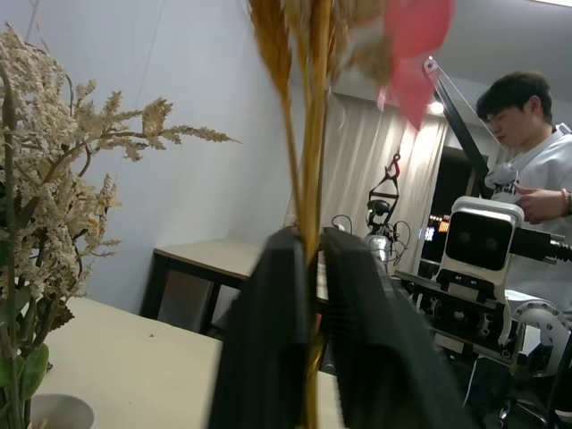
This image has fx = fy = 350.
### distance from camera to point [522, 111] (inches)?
Its depth is about 42.8 in.

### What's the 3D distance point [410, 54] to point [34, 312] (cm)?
My estimate is 20.5 cm.

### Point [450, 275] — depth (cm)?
It's roughly 23.2 cm from the lens.

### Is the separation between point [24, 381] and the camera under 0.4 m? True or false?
True.

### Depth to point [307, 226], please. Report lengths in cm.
8.8 cm, roughly.

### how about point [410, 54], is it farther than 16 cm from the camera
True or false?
False.

